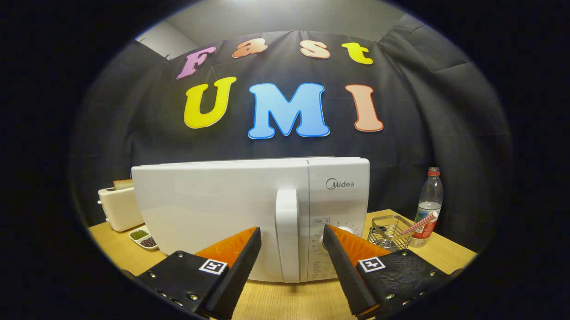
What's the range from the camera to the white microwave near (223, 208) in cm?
15.3 cm
